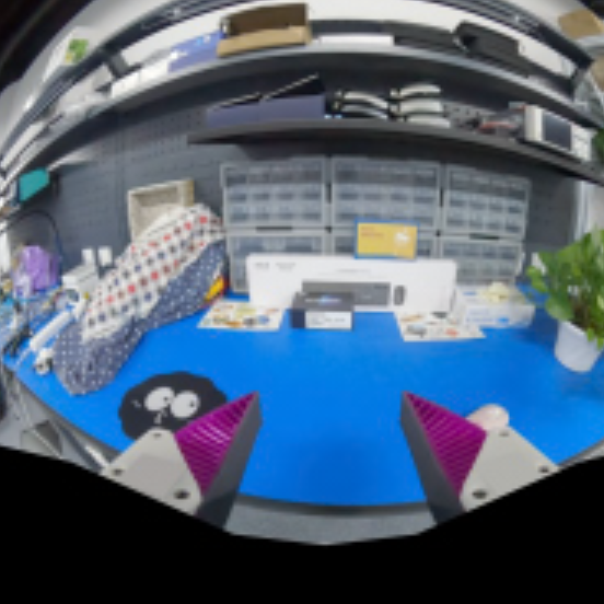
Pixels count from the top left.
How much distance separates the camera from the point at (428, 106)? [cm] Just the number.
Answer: 51.3
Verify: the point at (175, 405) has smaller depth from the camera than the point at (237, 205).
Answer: Yep.
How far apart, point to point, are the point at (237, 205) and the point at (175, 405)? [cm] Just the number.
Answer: 53.4
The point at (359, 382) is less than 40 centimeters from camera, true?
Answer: Nope.
